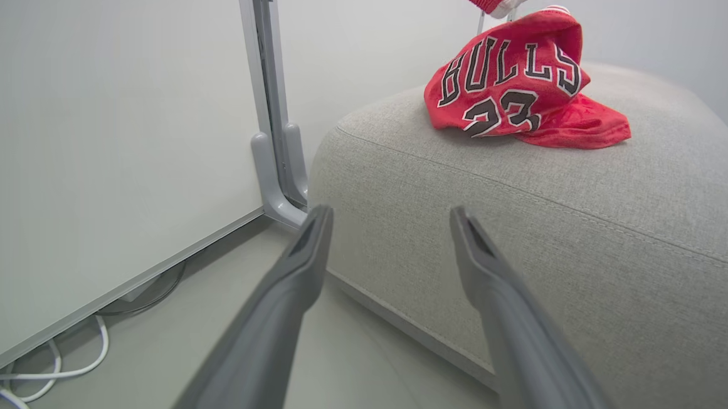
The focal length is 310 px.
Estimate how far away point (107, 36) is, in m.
0.365
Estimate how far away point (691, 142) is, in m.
0.338
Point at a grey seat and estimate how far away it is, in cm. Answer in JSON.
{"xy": [644, 227], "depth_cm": 24.3}
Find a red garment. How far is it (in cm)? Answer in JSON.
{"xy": [505, 89], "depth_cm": 30.0}
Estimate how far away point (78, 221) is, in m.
0.398
